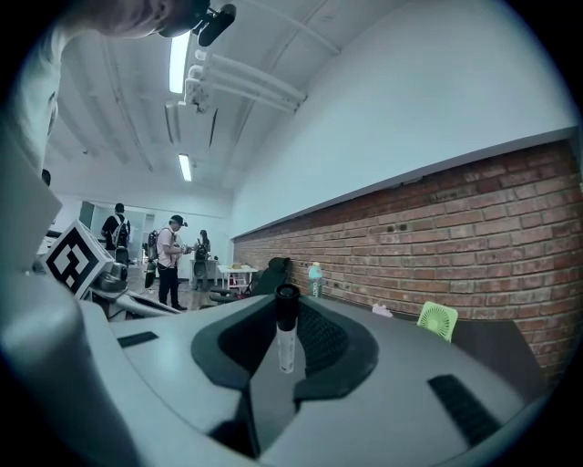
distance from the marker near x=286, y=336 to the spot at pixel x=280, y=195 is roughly 5.0 ft
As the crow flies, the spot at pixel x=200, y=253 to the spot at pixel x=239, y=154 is 8.4 ft.
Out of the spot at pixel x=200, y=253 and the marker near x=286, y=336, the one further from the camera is the spot at pixel x=200, y=253.
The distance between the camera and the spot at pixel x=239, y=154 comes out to 9.2 ft.
